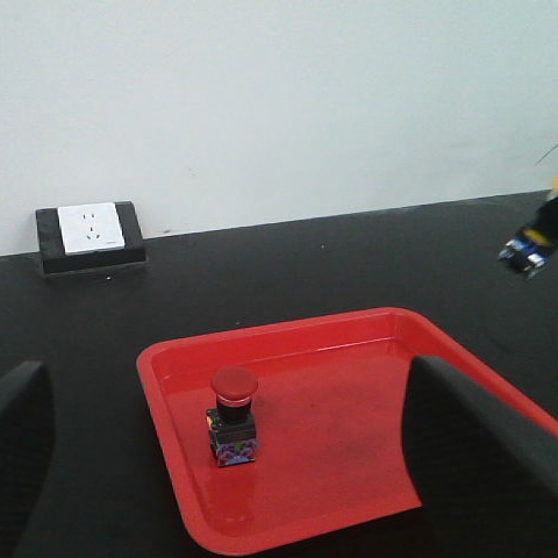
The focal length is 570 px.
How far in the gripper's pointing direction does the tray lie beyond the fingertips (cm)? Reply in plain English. The approach depth from the fingertips to the tray is about 27.8 cm.
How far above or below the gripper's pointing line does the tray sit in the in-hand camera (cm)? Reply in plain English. In the wrist view, the vertical jog that puts the tool tip in line with the tray is 27.3 cm down.
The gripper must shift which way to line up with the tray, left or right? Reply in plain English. The tray lies to the gripper's right.
